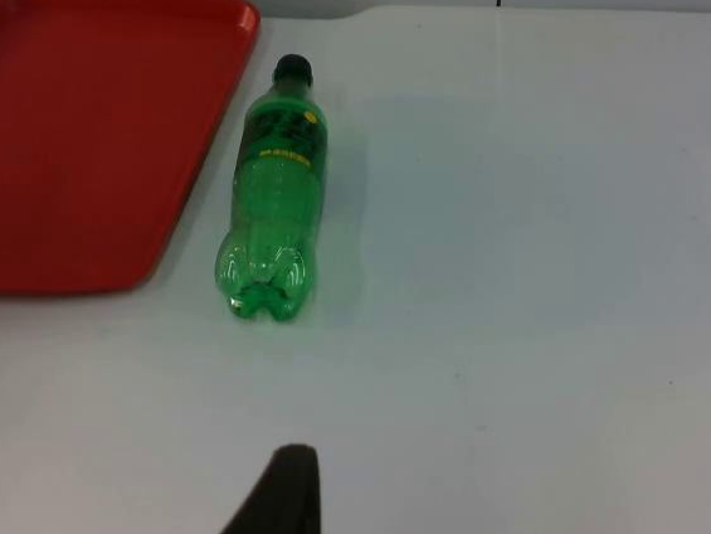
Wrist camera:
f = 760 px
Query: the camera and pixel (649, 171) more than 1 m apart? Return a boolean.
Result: False
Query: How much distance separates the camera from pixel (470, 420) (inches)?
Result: 17.3 in
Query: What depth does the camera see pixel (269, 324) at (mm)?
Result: 487 mm
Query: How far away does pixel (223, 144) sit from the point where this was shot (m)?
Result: 0.606 m
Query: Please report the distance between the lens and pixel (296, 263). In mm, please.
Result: 470 mm
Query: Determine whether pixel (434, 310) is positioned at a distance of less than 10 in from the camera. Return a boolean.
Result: False
